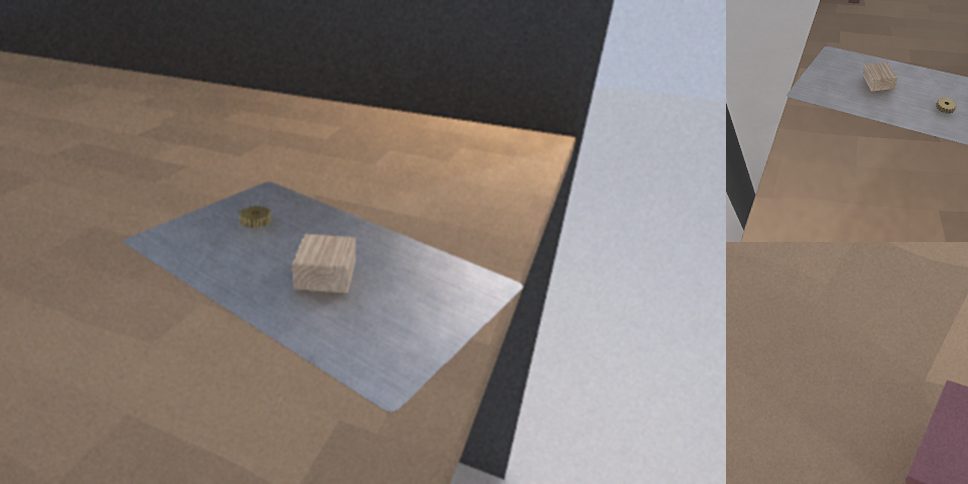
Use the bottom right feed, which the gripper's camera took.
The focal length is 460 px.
the surface at <839, 473> vs the surface at <734, 343> closest: surface at <839, 473>
the surface at <900, 456> vs the surface at <732, 266> closest: surface at <900, 456>
measured depth of the surface at <874, 424> (cm): 16.9
